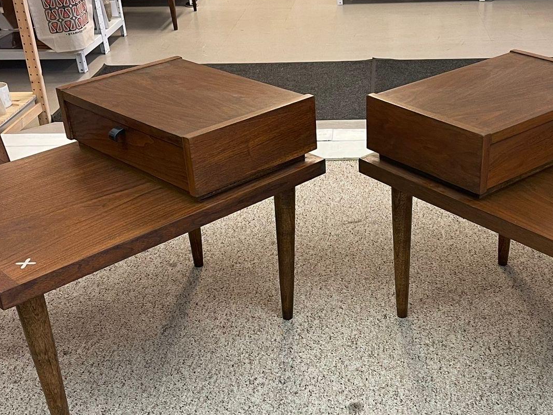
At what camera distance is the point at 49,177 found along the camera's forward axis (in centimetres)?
191

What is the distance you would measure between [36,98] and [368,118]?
2658 millimetres

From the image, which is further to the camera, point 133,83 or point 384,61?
point 384,61

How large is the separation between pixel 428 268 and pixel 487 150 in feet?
2.81

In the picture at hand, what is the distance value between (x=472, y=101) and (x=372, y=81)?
252cm

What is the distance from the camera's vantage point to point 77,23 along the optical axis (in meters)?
4.82

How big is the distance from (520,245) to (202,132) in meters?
1.30

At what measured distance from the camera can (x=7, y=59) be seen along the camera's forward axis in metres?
4.94

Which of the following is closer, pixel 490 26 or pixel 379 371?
pixel 379 371

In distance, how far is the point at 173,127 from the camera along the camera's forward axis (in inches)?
68.5

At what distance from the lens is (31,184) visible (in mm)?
1888

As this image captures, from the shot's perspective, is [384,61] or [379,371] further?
[384,61]

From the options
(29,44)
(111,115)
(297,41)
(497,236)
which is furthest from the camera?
(297,41)

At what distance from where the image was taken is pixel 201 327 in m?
2.20

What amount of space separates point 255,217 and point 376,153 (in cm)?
91

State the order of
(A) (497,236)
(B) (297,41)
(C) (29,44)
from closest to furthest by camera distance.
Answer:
(A) (497,236), (C) (29,44), (B) (297,41)

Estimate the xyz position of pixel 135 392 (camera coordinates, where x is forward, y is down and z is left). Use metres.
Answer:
(1.97, 0.47, 0.36)

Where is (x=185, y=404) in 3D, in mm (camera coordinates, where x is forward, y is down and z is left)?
(1906, 489, 224)

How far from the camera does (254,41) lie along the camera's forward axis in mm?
5315

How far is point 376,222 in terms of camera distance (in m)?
2.71

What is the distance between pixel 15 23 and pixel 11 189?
11.0 ft

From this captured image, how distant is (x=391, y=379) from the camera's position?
6.29ft

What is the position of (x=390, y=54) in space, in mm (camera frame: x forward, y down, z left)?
(4798, -967, -727)
